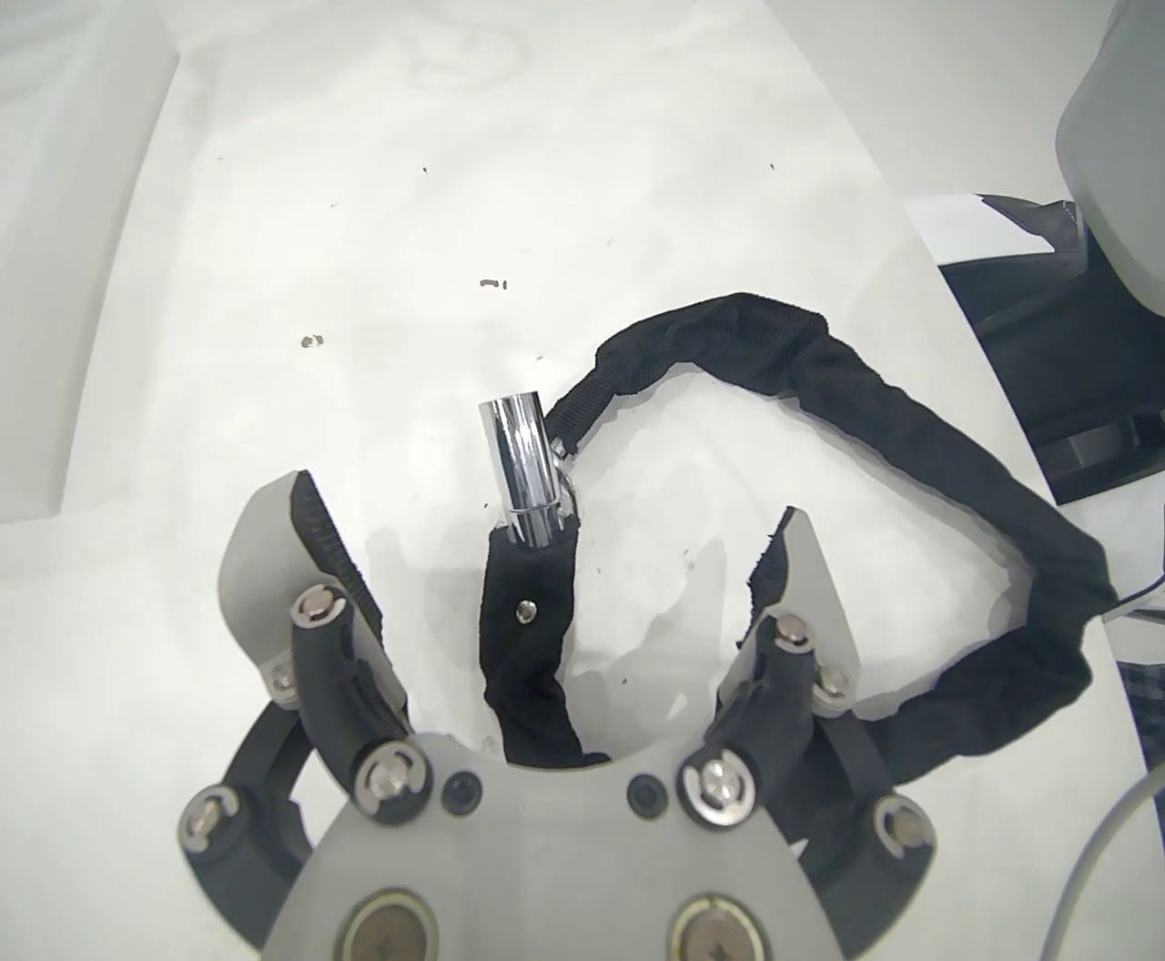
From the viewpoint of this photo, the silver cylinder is 12.8 centimeters away.
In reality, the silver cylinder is 1.8 centimeters wide.
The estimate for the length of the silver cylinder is 4.6 centimeters.
